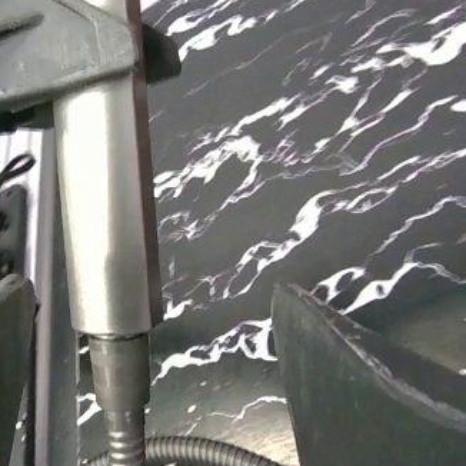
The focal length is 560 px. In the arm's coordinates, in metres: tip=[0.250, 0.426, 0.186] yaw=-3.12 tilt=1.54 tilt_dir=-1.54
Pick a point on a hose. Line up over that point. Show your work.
Hose: pixel (190, 452)
Where the gripper would land: (330, 450)
Gap right in the picture ~ -0.073 m
Gap up in the picture ~ 0.011 m
Picture right, in the arm's axes = (cos(yaw), sin(yaw)) = (cos(-3.12), sin(-3.12)) = (-1.000, -0.022)
Picture up, in the arm's axes = (-sin(yaw), cos(yaw)) = (0.022, -1.000)
Move = gap right * picture right + gap up * picture up = -0.073 * (-1.000, -0.022) + 0.011 * (0.022, -1.000) = (0.073, -0.009) m
New position = tip + move = (0.250, 0.426) + (0.073, -0.009) = (0.323, 0.417) m
Length of the move = sqrt(0.073**2 + (-0.009)**2) = 0.074 m
Already lined up (within 0.02 m)? 0.074 >= 0.02, so no
